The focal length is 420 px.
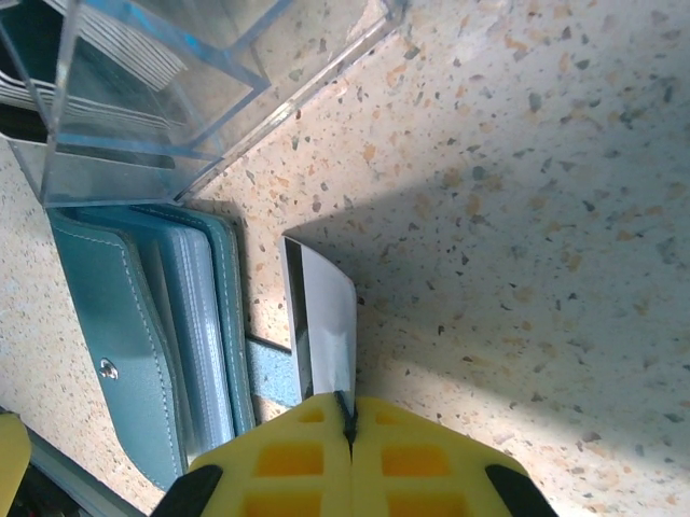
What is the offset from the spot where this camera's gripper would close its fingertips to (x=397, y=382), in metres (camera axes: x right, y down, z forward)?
(0.012, -0.003, 0.020)

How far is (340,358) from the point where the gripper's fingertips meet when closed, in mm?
14

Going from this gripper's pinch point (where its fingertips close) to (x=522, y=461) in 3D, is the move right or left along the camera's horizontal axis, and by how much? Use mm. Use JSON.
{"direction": "right", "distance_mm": 40}

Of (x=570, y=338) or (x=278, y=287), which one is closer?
(x=570, y=338)

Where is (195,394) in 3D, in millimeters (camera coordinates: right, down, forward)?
(-49, 43, 136)

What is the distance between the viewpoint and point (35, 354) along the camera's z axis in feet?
0.91

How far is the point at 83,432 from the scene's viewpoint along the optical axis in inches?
10.67

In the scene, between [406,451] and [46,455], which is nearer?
[406,451]

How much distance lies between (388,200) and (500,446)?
65 mm

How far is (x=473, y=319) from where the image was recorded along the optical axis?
0.10 metres

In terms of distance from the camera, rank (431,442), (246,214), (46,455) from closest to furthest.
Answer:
(431,442), (246,214), (46,455)

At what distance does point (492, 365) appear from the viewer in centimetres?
9.6

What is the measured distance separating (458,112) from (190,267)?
8.3 cm

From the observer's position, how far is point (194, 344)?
12.9cm

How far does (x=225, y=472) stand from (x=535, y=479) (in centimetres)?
7.5

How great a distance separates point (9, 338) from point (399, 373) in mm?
318

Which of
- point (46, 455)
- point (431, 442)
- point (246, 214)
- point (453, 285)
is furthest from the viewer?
point (46, 455)

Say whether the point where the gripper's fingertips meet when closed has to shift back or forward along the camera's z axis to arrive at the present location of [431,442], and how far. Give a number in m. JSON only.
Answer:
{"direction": "back", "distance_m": 0.023}

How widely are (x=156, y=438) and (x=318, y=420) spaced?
0.10 metres

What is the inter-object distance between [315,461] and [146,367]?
0.09m

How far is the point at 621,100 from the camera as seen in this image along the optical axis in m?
0.07

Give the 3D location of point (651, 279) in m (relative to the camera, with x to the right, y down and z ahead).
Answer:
(0.054, 0.003, 0.073)

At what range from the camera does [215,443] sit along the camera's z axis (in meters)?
0.14

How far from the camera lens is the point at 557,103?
0.07 m

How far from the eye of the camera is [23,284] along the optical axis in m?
0.25

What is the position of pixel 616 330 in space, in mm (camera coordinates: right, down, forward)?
(51, 13, 79)

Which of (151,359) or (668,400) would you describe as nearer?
(668,400)
